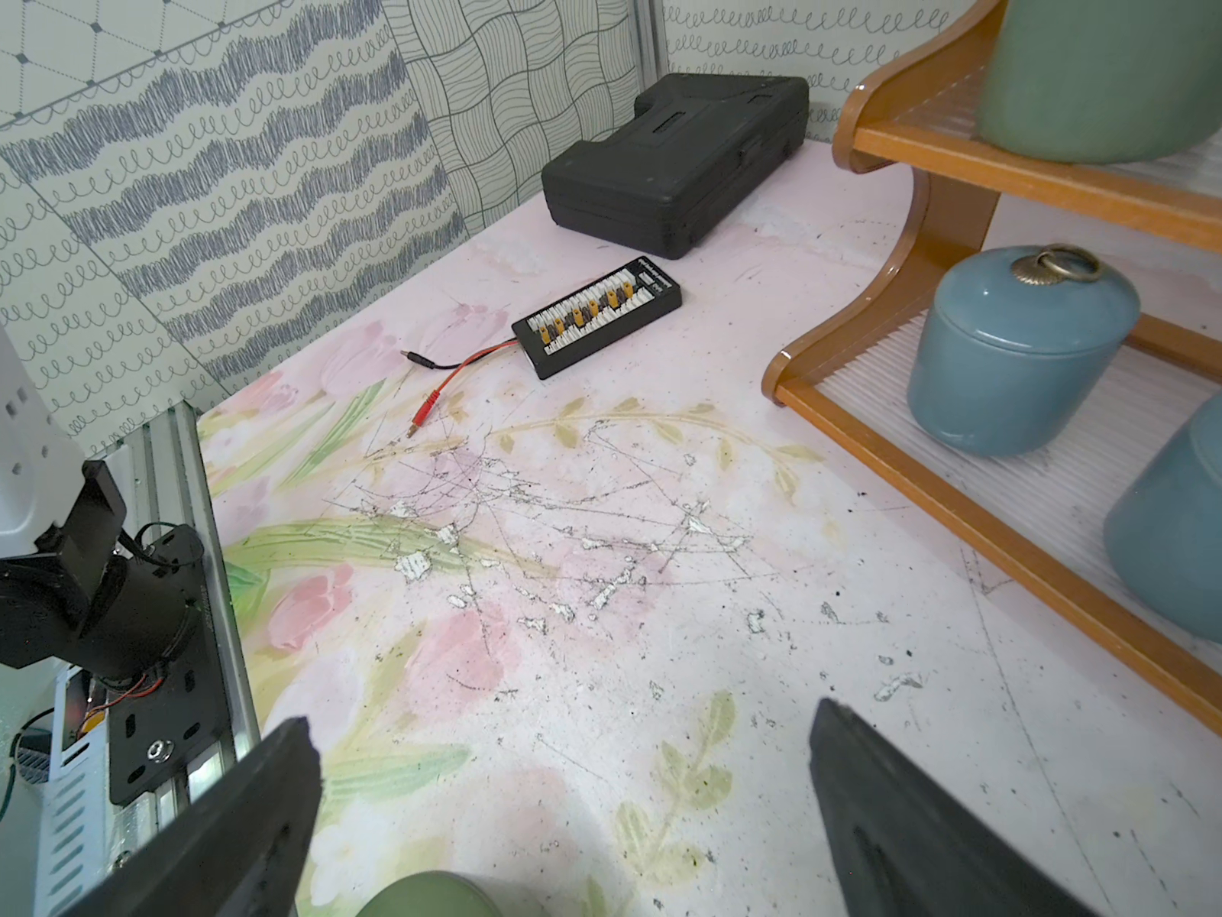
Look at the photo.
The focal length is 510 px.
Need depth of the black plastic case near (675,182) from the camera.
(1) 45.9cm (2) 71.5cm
(1) 45.9cm
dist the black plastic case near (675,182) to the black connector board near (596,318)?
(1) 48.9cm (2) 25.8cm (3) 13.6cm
(3) 13.6cm
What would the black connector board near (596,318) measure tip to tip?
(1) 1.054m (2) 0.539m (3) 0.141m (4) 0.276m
(3) 0.141m
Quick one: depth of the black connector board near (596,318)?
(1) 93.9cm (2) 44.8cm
(2) 44.8cm
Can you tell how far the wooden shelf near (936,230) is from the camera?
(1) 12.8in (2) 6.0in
(1) 12.8in
